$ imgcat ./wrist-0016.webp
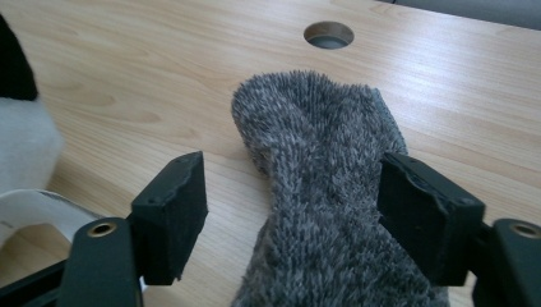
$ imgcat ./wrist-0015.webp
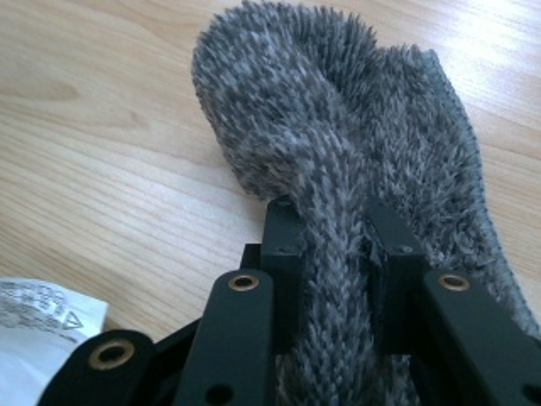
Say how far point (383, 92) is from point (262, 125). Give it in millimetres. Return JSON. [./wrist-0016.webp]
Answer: {"estimate_mm": 145}
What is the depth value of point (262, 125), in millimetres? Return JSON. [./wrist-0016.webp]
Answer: {"estimate_mm": 123}
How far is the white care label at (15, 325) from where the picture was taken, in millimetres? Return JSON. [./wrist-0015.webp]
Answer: {"estimate_mm": 131}
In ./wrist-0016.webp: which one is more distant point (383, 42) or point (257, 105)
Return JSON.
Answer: {"estimate": "point (383, 42)"}
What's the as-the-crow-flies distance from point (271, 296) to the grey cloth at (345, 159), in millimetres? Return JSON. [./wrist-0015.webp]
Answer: {"estimate_mm": 40}
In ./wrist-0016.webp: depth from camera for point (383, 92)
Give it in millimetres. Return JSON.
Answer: {"estimate_mm": 225}
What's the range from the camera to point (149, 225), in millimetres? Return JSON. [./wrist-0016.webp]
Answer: {"estimate_mm": 68}
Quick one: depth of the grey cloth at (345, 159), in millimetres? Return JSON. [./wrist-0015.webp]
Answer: {"estimate_mm": 89}
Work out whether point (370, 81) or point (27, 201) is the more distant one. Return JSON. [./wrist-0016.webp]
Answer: {"estimate": "point (370, 81)"}
